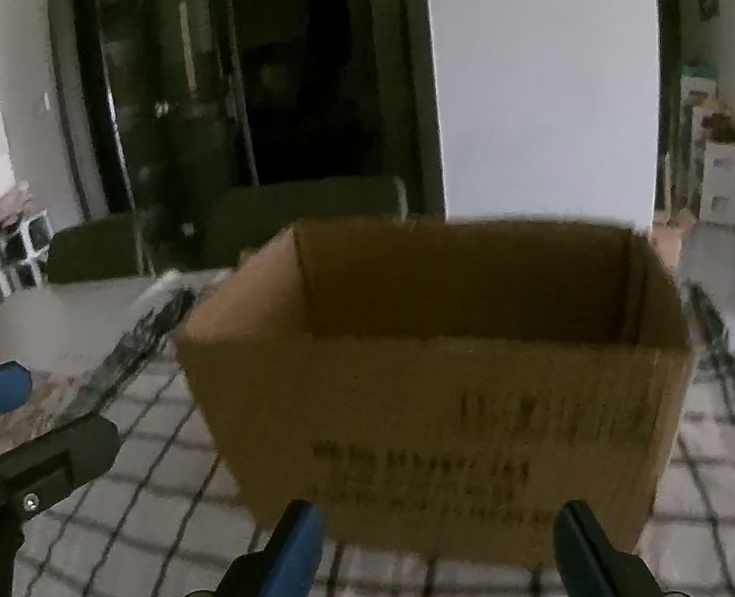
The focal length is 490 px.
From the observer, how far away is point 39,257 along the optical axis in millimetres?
1925

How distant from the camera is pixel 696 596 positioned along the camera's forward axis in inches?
7.15

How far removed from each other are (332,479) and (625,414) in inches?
5.76

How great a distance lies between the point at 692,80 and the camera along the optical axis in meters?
2.937

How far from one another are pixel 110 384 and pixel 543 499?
49.3cm

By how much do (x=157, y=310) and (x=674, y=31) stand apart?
4.366 metres

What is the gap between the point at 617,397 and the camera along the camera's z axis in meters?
0.159

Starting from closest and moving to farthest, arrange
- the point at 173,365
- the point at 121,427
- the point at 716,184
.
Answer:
the point at 121,427
the point at 173,365
the point at 716,184

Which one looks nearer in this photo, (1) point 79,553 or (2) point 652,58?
(1) point 79,553

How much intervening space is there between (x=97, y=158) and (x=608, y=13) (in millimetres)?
1978

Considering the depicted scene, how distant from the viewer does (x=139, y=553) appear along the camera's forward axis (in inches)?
11.14

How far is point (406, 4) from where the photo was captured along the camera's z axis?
1254mm

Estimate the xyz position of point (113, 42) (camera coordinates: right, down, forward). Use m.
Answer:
(-1.073, -1.090, 1.615)

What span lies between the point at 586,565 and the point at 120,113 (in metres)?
2.182

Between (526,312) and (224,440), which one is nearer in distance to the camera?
(224,440)

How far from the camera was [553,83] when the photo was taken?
113.8 cm

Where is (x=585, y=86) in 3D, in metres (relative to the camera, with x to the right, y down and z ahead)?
(0.543, -0.584, 1.111)

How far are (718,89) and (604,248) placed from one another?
395.7 cm

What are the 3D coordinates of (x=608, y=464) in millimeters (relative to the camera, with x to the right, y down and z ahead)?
(99, 67, 175)

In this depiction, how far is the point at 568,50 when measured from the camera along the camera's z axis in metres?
1.082

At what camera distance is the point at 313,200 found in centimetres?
76.1

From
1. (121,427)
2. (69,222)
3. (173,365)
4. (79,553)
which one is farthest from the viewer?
(69,222)
